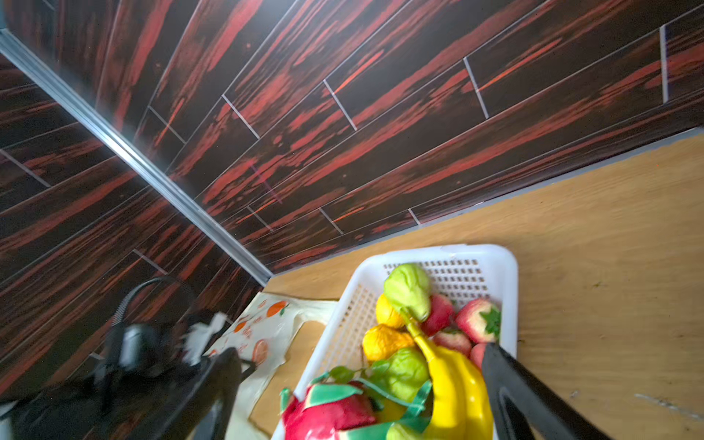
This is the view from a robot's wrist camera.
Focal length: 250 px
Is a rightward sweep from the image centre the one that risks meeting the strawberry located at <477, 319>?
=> yes
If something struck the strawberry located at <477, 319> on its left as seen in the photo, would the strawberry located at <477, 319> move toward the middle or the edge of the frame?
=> the edge
